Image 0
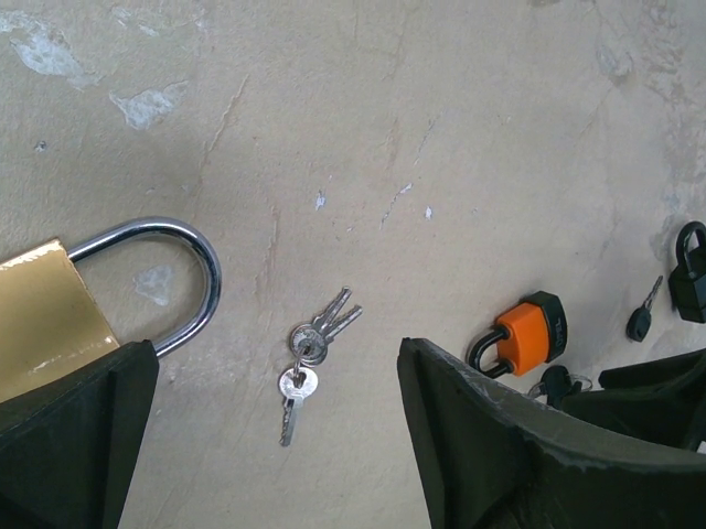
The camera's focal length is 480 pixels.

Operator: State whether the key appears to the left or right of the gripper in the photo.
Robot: right
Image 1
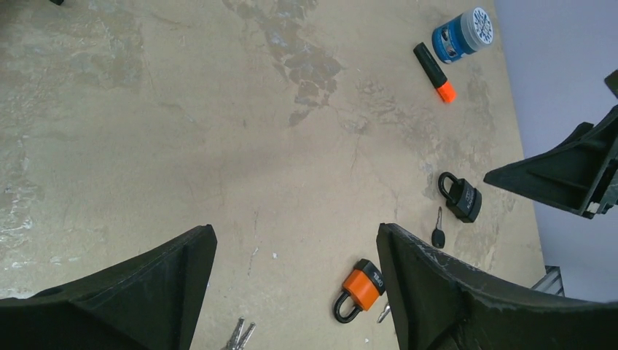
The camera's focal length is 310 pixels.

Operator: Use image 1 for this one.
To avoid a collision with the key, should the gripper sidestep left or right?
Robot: left
